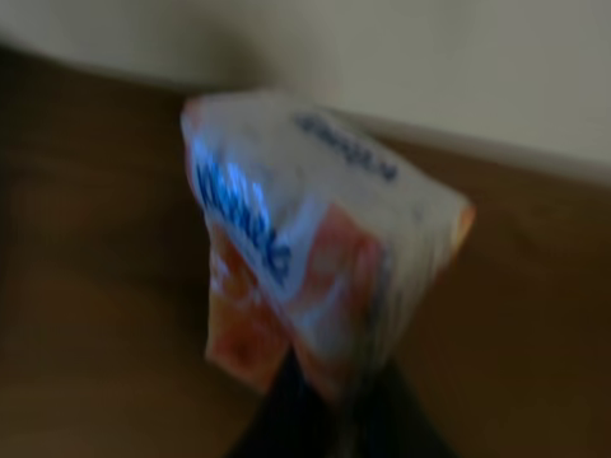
**Question:** How far away from the viewer does pixel 540,434 sit?
**Answer:** 286mm

**Question:** distance pixel 250,65 and pixel 505,256
**Answer:** 244mm

**Question:** Depth of pixel 250,65 minus depth of pixel 343,392?
**Answer:** 166mm

**Question:** Estimate the camera's range to pixel 413,152.
**Answer:** 320mm

**Question:** Quick one: pixel 505,256 nearer the lens than pixel 133,263? Answer yes or no.
**Answer:** no

